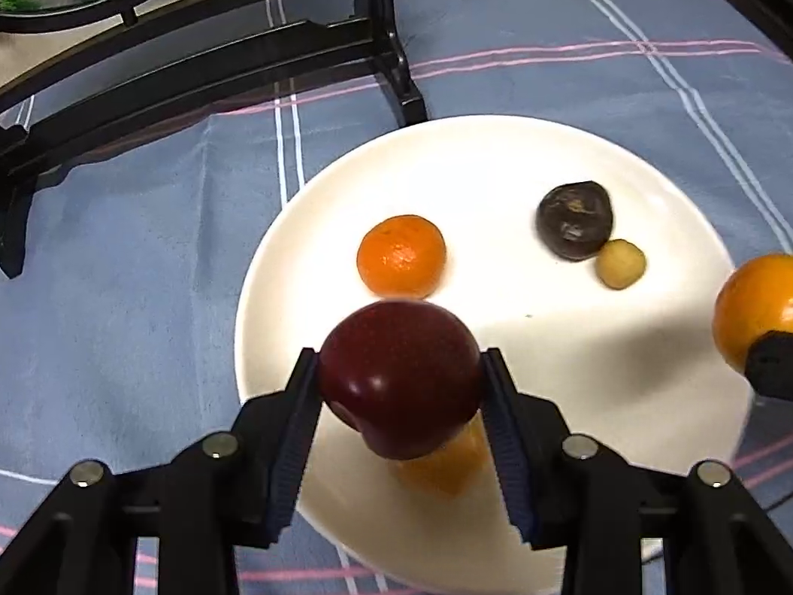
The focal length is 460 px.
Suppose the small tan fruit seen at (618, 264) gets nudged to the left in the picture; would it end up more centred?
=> yes
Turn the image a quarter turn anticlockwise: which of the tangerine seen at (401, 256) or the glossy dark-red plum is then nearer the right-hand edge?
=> the glossy dark-red plum
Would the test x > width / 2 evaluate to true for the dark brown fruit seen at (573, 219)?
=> yes
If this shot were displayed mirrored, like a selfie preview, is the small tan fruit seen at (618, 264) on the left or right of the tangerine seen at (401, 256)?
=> left
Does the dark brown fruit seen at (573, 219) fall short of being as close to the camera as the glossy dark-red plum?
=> yes
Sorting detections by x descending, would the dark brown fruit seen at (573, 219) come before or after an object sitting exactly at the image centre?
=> before
